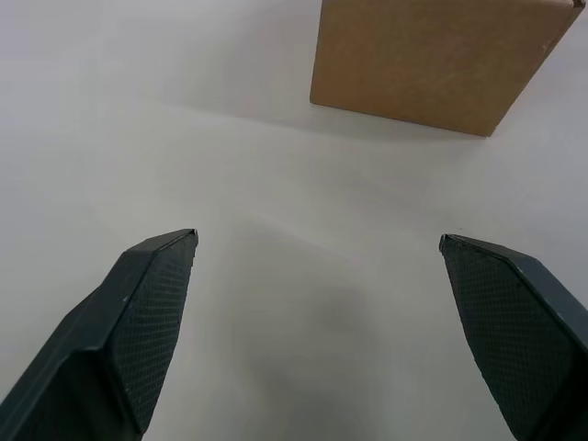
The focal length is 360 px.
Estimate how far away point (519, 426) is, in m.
0.07
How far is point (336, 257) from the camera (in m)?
0.12
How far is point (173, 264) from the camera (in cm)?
8.4
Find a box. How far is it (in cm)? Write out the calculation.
Pixel: (432, 60)
Edges: (313, 68), (538, 68)
Apparent span = 538 - 313 = 225 px
Actual span ~ 8.8 cm
Distance = focal length * actual span / apparent span = 360 * 8.8 / 225 = 14.1 cm
